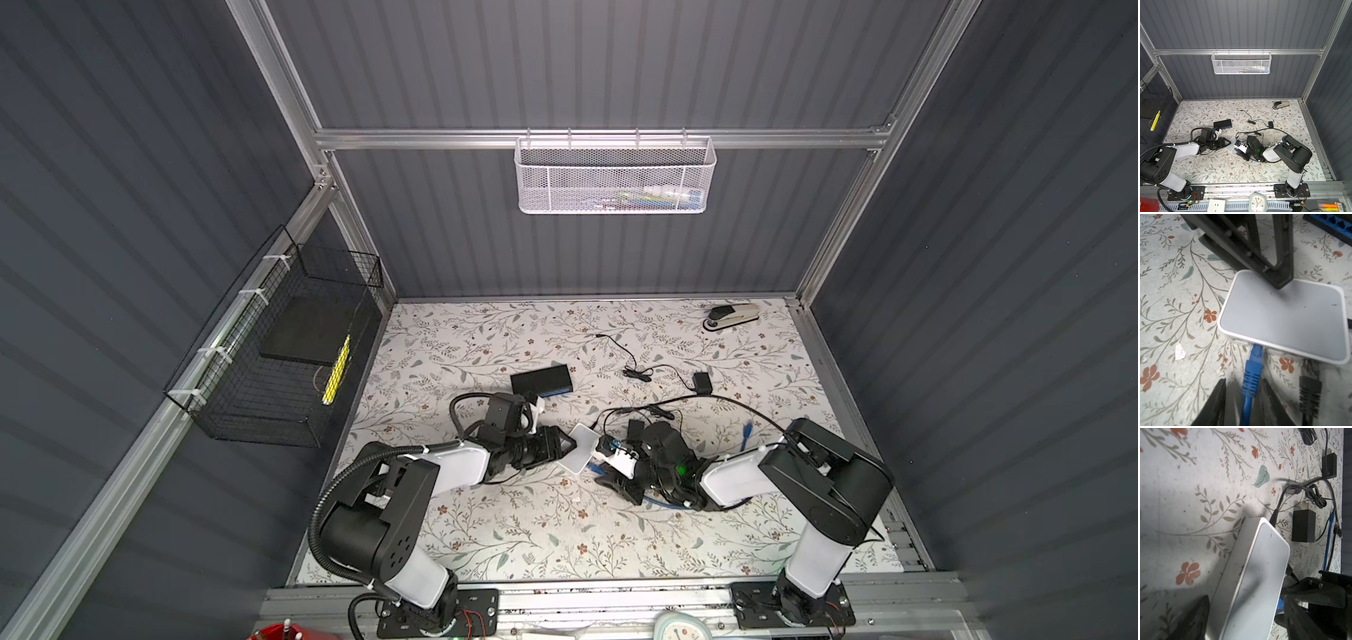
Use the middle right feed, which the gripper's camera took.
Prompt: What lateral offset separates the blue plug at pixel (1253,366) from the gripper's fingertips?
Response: 8 mm right to line up with the blue plug at pixel (1253,366).

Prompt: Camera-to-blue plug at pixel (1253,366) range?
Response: It's about 88 mm away.

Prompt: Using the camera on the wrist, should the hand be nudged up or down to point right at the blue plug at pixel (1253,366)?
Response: Head up to aim at the blue plug at pixel (1253,366).

